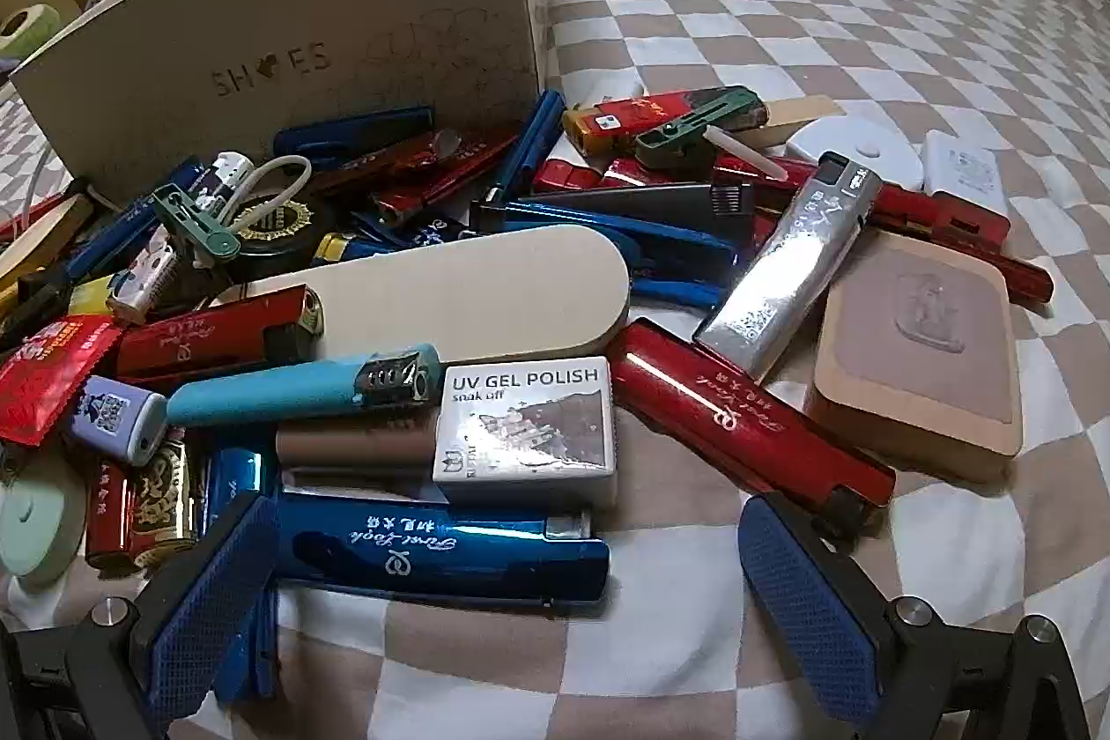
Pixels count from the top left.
Which has more distance from the camera: the white gel polish box near (526, 430) or the beige oval board near (473, 297)? beige oval board
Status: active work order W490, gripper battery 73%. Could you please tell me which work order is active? The active work order is W490.
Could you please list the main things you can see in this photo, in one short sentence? I can see many lighters, a beige rounded board, a small white box, a tan block, green clips, a cardboard box and a checkered cloth.
Compared to 2 cm, is the white gel polish box near (526, 430) wider? Yes
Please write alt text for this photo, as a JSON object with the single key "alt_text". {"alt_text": "A cluttered pile of colourful lighters and small items on a checkered cloth, with two gripper jaws in the foreground."}
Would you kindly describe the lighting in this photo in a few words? Uneven, with bright glare on shiny surfaces.
